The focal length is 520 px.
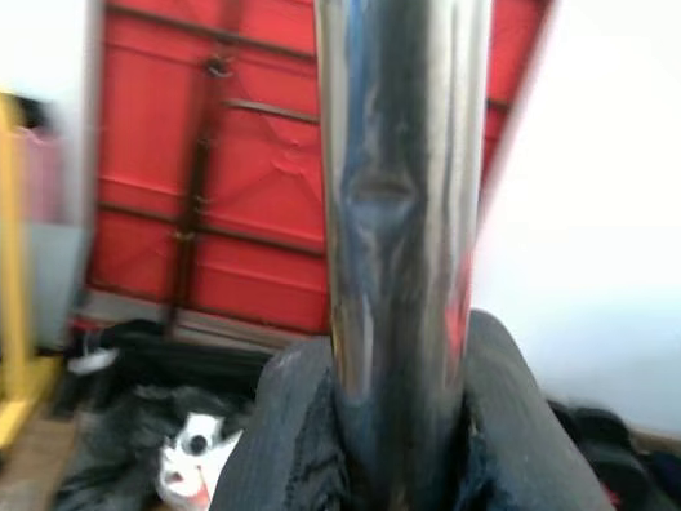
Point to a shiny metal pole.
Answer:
[399, 212]

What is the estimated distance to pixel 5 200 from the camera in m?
0.908

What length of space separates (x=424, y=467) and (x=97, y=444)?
0.895 m

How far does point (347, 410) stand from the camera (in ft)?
0.223

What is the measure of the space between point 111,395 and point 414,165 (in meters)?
0.983

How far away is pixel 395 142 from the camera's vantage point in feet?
0.244

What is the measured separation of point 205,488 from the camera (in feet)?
2.941

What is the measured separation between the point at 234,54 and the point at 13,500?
0.942 meters

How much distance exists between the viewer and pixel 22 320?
1017 mm

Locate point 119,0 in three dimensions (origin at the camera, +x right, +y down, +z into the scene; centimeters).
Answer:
(-43.3, -49.8, 100.8)

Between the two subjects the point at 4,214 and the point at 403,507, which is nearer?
the point at 403,507

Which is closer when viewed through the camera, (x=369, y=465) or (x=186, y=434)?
(x=369, y=465)

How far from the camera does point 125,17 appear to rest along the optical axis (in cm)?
102.1

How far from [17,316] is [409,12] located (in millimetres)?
1149

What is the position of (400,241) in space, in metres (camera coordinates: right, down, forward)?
(0.009, -0.002, 0.078)

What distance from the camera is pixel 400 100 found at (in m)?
0.072

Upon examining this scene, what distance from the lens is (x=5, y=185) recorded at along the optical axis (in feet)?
2.944

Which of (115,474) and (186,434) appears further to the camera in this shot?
(186,434)
